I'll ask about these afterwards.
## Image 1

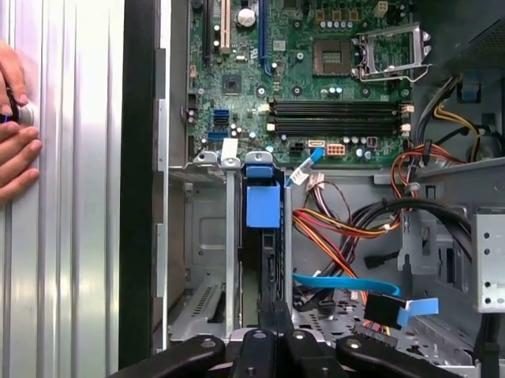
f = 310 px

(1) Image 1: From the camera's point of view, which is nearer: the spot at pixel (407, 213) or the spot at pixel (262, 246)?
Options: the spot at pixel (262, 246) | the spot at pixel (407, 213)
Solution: the spot at pixel (262, 246)
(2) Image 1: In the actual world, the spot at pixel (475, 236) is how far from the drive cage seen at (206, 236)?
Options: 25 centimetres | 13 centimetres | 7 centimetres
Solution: 25 centimetres
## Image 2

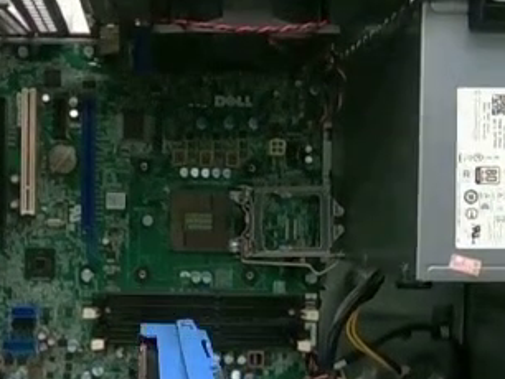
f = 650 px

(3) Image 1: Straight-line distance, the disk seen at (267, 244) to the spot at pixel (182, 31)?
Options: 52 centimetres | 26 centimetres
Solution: 26 centimetres
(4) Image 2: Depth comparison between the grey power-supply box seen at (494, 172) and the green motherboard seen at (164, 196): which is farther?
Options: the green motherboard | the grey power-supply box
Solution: the green motherboard
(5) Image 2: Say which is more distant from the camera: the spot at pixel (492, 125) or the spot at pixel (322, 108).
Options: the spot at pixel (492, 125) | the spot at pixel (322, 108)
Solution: the spot at pixel (322, 108)
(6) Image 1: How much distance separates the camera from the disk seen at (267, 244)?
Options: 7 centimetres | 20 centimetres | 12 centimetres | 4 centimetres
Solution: 20 centimetres
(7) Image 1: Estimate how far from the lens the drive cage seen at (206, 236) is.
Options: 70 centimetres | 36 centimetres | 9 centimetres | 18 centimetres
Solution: 36 centimetres
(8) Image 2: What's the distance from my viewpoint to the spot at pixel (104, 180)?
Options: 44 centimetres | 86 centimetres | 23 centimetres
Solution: 44 centimetres
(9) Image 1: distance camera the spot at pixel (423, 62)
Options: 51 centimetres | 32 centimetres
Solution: 32 centimetres
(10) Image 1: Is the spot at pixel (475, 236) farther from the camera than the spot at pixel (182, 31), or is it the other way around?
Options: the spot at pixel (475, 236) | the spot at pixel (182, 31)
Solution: the spot at pixel (182, 31)
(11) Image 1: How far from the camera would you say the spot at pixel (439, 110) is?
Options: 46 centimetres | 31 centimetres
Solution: 31 centimetres
